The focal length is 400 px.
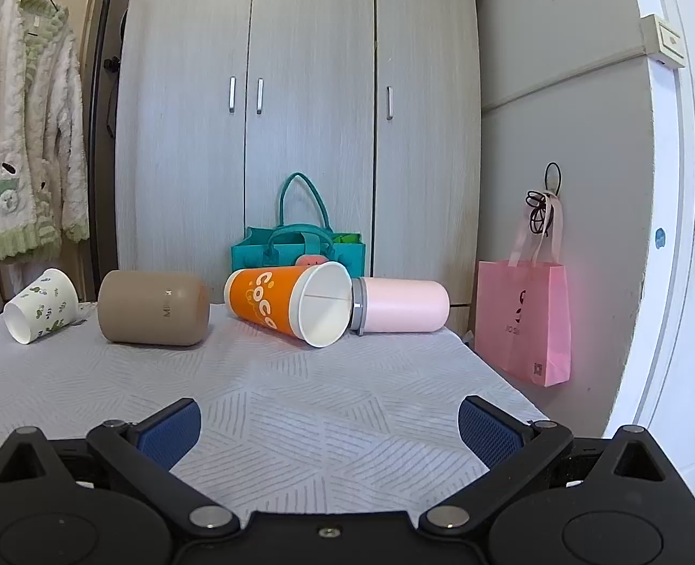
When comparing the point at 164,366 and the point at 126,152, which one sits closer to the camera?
the point at 164,366

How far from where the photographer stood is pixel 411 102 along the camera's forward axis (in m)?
1.065

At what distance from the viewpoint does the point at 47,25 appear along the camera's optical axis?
2.011 ft

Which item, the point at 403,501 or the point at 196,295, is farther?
the point at 196,295

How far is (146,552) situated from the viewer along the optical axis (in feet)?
0.139

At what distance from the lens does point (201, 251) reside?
3.280ft

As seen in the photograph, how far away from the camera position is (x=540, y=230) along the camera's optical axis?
86.2 cm

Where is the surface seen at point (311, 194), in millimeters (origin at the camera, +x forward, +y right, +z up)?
(1036, -93, 233)

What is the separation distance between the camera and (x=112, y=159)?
1061 millimetres

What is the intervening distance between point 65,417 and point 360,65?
107.9cm

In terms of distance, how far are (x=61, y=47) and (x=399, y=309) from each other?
102.6 centimetres

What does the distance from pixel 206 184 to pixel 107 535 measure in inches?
40.32

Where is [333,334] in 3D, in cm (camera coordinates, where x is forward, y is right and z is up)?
(41.4, -1.4, -5.4)

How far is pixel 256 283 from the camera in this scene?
0.426 m

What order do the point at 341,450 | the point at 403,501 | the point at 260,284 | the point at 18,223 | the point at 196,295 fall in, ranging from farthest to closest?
the point at 18,223 > the point at 260,284 > the point at 196,295 > the point at 341,450 > the point at 403,501

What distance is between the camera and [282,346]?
395mm

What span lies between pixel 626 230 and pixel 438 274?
63.1cm

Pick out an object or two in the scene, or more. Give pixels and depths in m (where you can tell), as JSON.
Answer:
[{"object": "grey ring", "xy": [359, 306]}, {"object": "grey striped cloth", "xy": [281, 395], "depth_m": 0.296}]
